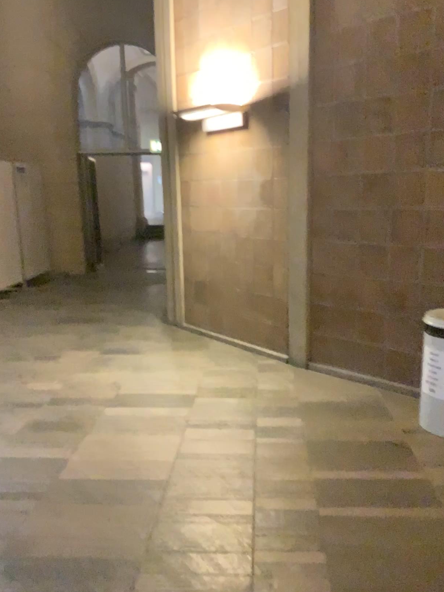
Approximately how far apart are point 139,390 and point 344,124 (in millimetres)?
2477

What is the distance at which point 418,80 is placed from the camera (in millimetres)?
3844

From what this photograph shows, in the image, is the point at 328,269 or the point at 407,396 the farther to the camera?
the point at 328,269

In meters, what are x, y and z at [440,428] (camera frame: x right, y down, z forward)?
(1.32, 0.80, 3.51)

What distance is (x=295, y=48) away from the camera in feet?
14.9

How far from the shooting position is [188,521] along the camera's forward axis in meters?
2.65

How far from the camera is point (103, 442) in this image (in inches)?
138

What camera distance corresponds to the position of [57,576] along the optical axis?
228cm

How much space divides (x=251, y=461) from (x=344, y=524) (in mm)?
740

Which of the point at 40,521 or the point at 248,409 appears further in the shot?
the point at 248,409

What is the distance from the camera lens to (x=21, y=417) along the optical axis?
3.92m

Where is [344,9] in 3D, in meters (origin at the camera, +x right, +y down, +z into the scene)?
(0.87, -2.03, 4.18)

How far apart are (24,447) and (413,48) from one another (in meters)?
3.51

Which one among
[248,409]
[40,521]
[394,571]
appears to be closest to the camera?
[394,571]

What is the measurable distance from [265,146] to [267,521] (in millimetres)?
3255

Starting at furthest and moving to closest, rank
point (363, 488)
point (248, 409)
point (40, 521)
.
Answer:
1. point (248, 409)
2. point (363, 488)
3. point (40, 521)

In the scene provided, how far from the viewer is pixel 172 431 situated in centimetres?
365

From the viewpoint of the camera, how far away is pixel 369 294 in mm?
4354

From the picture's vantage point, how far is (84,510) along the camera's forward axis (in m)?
2.77

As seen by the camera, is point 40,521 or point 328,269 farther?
point 328,269

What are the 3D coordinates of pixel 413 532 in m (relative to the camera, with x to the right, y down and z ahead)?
(0.84, 1.04, 2.53)

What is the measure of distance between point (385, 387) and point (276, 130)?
2245mm

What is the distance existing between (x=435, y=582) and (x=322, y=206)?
2.94 meters
